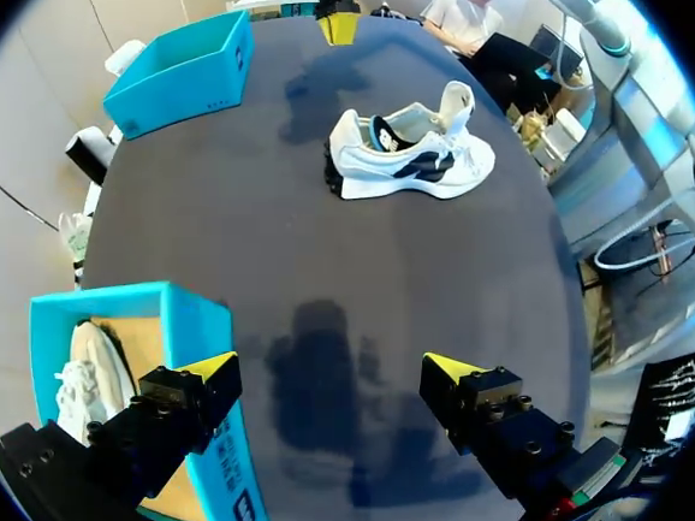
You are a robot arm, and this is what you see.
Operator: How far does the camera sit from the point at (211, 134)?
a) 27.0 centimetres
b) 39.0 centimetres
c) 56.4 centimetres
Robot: b)
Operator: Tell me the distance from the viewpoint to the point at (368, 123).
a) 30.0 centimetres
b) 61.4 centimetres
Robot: a)
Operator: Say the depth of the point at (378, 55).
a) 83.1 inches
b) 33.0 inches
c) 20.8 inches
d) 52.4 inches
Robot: c)
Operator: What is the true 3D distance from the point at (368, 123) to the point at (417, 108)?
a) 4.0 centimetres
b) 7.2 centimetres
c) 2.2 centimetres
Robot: b)
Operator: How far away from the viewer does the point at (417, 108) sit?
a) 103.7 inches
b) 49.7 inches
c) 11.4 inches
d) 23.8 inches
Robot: c)
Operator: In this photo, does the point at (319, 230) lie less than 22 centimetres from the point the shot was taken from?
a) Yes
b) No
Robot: b)
